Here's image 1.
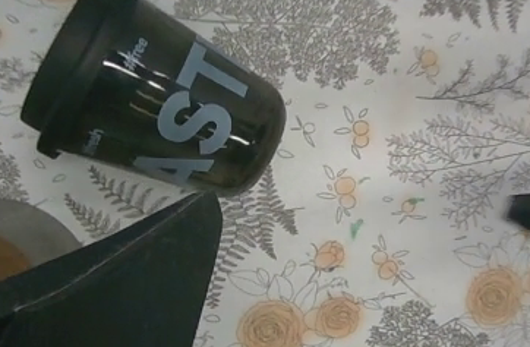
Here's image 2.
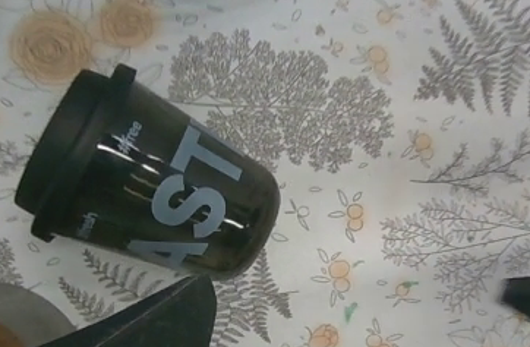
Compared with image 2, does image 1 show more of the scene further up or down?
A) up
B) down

B

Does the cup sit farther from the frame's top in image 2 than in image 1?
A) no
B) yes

B

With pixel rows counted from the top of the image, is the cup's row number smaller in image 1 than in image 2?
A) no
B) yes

B

